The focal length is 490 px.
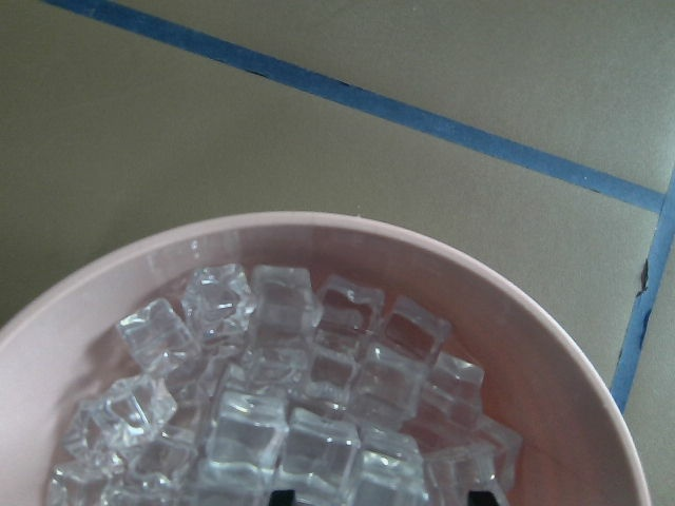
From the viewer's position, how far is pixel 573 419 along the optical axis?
149mm

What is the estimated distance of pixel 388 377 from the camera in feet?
0.57

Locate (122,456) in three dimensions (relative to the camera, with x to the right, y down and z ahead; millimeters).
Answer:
(-75, 71, 169)

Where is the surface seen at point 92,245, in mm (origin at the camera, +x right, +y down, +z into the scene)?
(-109, -3, 215)

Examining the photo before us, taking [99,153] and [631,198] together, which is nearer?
[99,153]

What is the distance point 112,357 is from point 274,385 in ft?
0.19

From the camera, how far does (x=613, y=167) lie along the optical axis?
23.6 cm

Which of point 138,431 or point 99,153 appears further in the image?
point 99,153

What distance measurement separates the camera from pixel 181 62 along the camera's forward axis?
0.22 meters

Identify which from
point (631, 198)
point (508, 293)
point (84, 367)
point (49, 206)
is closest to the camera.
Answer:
point (508, 293)

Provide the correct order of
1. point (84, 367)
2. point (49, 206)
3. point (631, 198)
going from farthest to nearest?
point (631, 198) → point (49, 206) → point (84, 367)

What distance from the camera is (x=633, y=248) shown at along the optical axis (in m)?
0.24

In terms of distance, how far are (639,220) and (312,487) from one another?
0.640 ft

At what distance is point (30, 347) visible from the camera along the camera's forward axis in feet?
0.43

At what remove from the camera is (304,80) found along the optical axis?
0.733ft

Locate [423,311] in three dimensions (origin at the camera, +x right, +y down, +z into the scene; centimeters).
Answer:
(3.1, 2.2, 18.1)

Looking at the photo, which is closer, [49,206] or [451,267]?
[451,267]

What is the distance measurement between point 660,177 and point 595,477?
16.0cm

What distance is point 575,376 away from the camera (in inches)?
5.44

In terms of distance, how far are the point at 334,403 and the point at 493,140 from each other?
0.467ft

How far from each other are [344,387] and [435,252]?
6.8 cm

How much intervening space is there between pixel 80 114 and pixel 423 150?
15.4cm

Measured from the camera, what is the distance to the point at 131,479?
0.17 m
